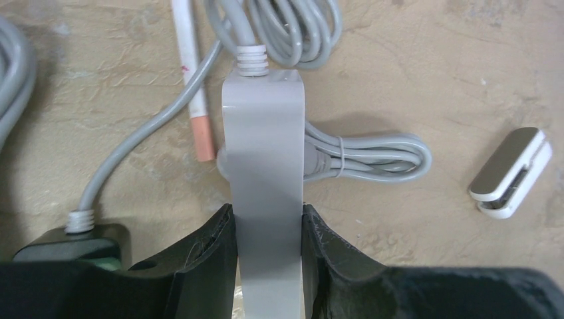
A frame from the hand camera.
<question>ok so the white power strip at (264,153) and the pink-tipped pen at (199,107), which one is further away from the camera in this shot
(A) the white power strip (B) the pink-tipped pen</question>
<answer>(B)</answer>
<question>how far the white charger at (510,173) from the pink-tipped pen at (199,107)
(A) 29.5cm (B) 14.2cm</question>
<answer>(A)</answer>
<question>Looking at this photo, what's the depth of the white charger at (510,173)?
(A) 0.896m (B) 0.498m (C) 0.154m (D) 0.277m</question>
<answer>(D)</answer>
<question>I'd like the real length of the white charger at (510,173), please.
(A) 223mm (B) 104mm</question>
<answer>(B)</answer>
